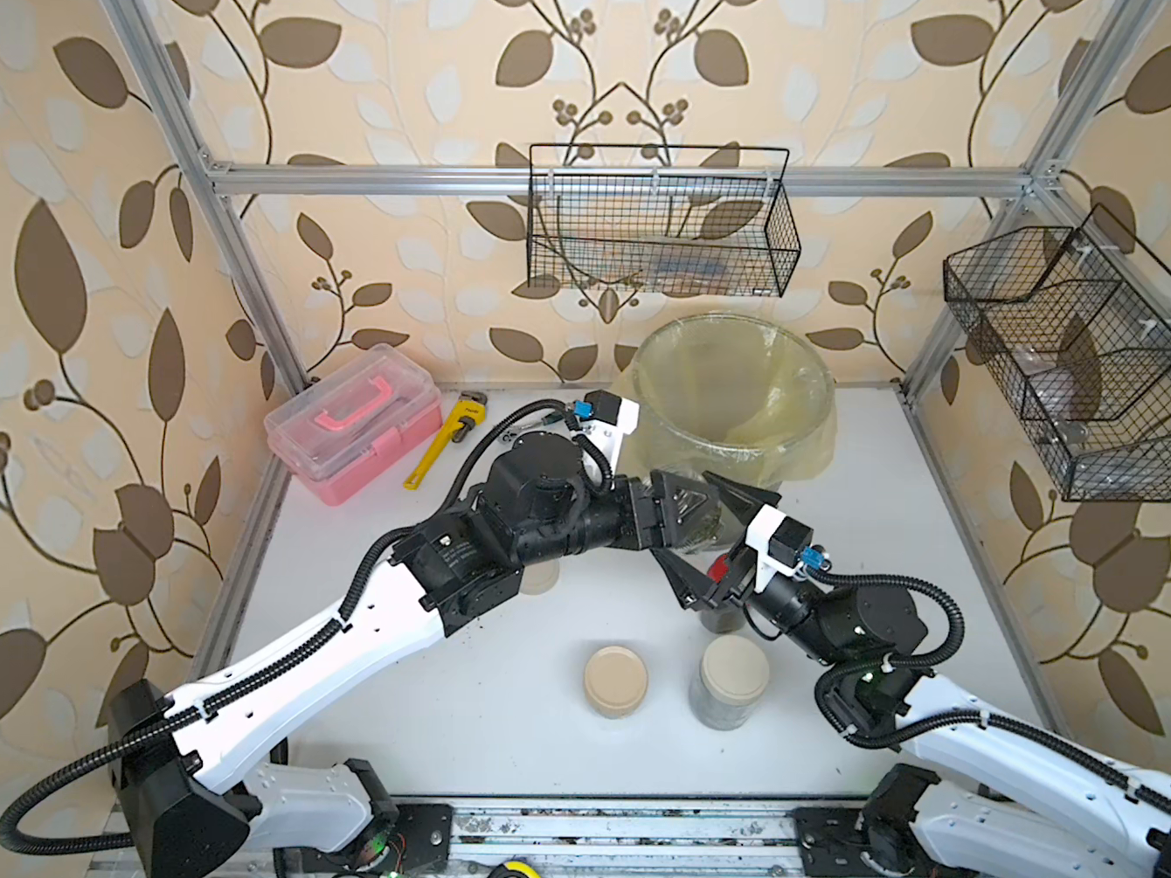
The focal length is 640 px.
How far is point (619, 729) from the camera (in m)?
0.84
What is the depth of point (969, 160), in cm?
92.6
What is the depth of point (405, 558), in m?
0.49
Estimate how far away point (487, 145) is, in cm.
91.4
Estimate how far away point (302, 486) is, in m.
1.08
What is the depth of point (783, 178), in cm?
90.3
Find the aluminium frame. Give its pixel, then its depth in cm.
(599, 866), 75.2 cm
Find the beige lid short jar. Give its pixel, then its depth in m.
(616, 682), 0.811 m
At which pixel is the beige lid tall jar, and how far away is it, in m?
(733, 670), 0.760 m
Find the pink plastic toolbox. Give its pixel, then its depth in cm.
(340, 434), 101.4 cm
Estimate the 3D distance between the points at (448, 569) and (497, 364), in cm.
78.5
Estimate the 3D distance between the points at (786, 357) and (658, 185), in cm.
30.7
